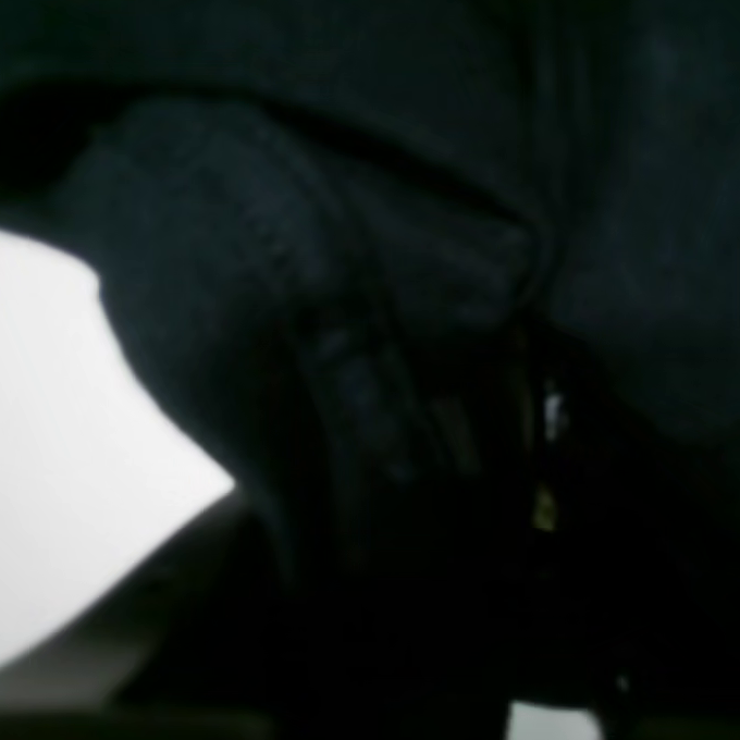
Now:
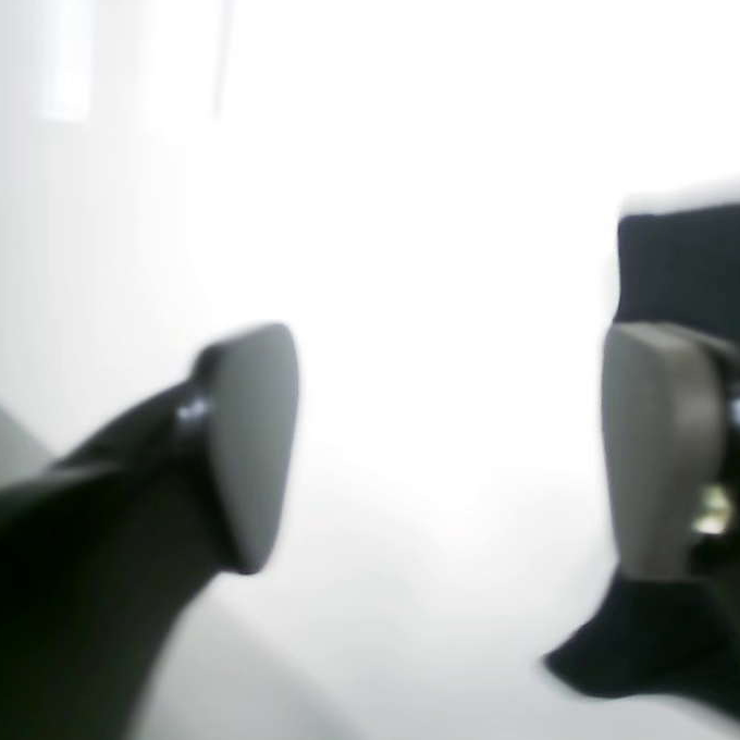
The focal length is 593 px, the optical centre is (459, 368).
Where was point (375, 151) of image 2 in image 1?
out of view
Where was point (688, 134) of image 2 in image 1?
out of view
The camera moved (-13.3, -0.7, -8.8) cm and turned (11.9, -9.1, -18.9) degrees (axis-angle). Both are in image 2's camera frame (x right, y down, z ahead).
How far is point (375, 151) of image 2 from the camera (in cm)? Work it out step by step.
Match in image 1: out of view, so can't triangulate
Depth ≈ 30.8 cm
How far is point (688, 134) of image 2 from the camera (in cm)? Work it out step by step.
Match in image 1: out of view, so can't triangulate
Depth ≈ 21.6 cm
